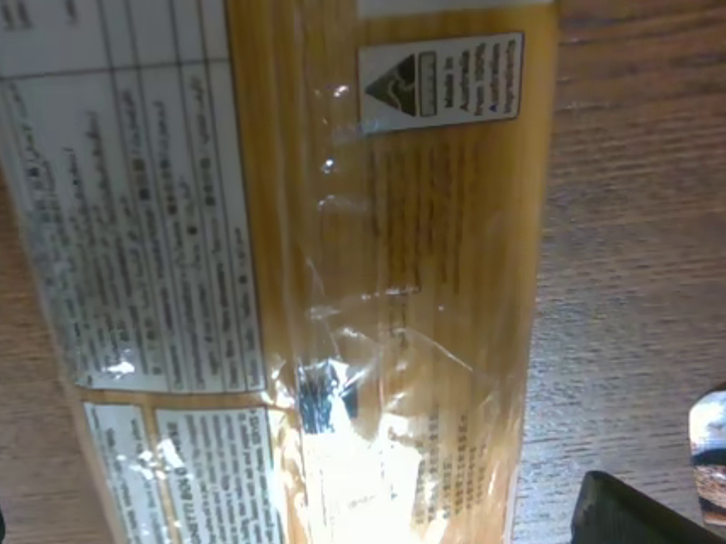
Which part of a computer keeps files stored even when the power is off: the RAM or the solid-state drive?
The solid-state drive

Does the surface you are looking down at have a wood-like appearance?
Yes, it does.

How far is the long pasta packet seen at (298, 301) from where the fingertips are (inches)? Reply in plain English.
It's 1.4 inches.

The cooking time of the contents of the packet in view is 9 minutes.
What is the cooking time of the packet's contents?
9 minutes

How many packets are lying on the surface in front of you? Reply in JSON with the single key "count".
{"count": 1}

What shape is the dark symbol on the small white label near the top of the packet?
The dark symbol is a triangle.

